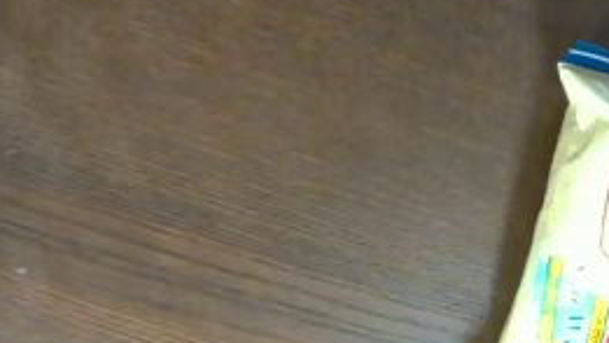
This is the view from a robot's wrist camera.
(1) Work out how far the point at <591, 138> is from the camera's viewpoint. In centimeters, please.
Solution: 23.3
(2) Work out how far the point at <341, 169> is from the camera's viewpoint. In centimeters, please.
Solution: 26.5
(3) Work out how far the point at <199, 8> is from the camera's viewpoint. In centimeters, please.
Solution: 25.1
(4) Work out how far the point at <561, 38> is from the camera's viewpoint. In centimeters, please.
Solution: 25.1
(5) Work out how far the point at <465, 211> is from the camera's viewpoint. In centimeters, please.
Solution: 26.8
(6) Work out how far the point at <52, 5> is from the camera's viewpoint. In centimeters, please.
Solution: 25.2
